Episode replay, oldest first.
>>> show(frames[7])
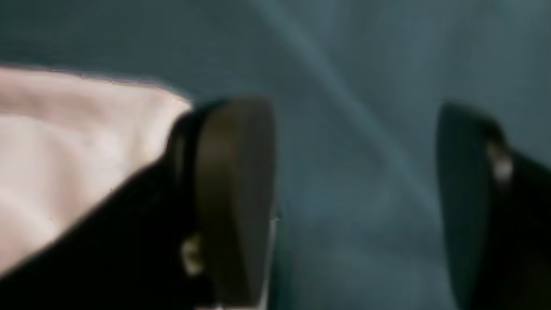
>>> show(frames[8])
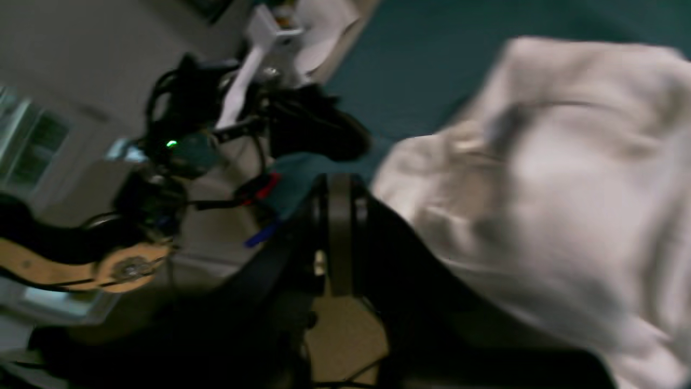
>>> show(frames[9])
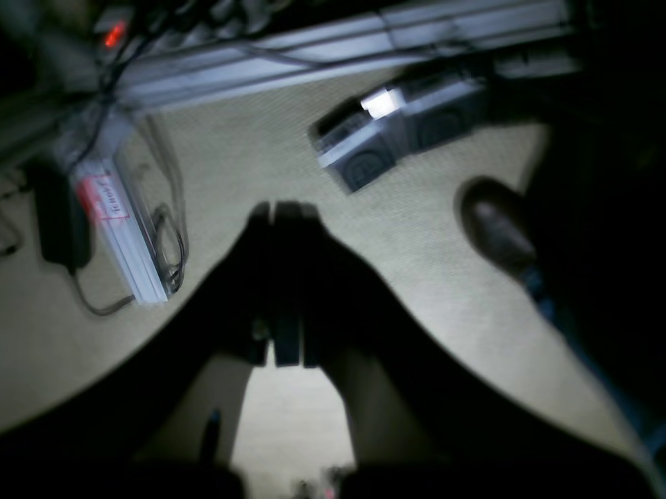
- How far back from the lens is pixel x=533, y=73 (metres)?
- 0.51 m
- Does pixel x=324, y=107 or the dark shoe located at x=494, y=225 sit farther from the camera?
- The dark shoe located at x=494, y=225
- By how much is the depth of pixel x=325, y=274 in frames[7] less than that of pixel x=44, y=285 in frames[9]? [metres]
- 0.48 m
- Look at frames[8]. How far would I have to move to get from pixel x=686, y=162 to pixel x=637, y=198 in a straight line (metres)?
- 0.03 m
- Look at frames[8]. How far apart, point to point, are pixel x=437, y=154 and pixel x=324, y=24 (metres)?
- 0.43 m
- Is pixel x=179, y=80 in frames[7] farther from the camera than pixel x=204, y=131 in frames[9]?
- No
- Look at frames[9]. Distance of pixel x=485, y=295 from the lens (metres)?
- 0.74 m
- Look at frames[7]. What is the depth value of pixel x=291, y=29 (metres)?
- 0.20 m
